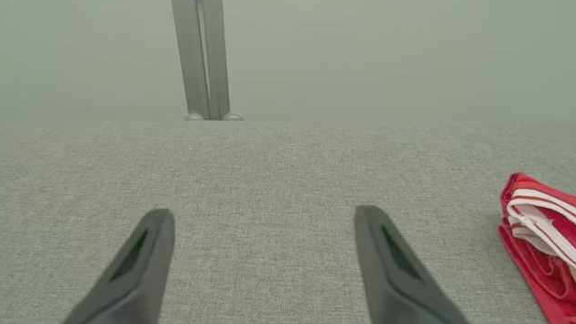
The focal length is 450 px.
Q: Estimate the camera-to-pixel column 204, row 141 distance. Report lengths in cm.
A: roughly 41.8 centimetres
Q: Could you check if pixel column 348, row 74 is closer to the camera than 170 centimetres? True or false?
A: true
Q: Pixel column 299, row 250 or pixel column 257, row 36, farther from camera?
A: pixel column 257, row 36
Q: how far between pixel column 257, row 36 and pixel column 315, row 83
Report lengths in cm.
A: roughly 12.0 centimetres
